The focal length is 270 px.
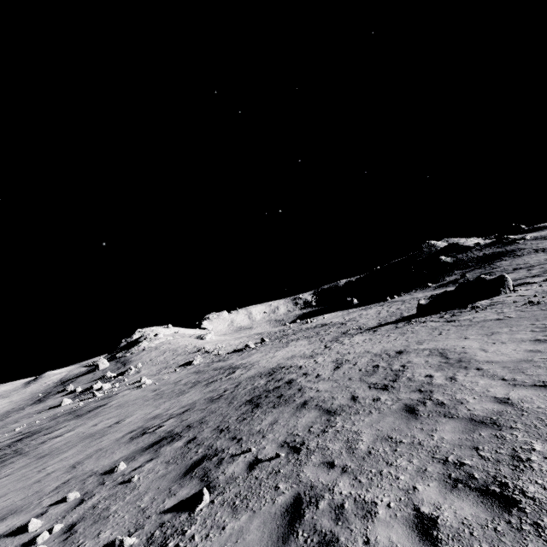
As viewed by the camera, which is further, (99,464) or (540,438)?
(99,464)

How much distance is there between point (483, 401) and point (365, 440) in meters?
2.91

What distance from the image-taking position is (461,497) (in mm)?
3721

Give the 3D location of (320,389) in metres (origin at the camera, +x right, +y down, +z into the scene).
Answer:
(1.95, 4.85, 11.46)

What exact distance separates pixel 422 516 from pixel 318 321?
72265 mm

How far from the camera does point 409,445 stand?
5.35 m

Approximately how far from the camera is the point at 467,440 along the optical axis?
4977 mm

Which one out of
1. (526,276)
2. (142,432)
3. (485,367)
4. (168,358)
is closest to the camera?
(485,367)

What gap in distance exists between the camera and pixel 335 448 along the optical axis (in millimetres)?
6102

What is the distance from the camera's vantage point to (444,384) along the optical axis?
8.05 m

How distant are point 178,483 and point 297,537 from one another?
13.3 feet

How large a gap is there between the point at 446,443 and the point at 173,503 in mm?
5629

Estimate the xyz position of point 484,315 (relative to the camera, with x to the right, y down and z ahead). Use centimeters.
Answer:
(1372, 276, 1781)

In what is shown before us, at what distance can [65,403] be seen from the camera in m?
43.2

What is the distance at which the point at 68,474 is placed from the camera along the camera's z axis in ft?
31.7

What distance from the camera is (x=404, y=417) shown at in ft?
21.8

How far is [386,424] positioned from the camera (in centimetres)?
654

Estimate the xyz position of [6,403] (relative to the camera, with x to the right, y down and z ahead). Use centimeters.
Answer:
(-7147, 3488, 7319)

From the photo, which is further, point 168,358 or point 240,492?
point 168,358

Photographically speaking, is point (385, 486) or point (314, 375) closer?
point (385, 486)

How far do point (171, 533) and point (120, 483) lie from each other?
3.96m

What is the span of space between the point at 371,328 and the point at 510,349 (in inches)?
899

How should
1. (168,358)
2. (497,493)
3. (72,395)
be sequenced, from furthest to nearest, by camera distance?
(168,358) → (72,395) → (497,493)
